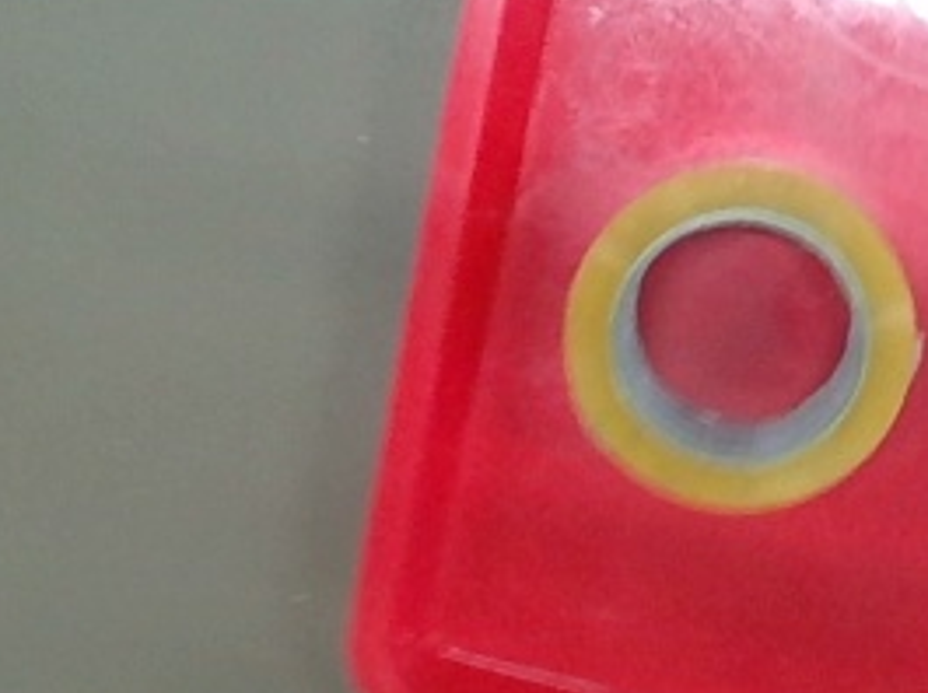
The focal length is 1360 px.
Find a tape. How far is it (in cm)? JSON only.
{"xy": [695, 456], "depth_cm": 46.9}
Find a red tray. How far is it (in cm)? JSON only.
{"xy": [796, 96], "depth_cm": 45.9}
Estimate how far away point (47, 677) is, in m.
0.54
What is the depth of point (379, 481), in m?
0.48
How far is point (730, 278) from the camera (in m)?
0.47
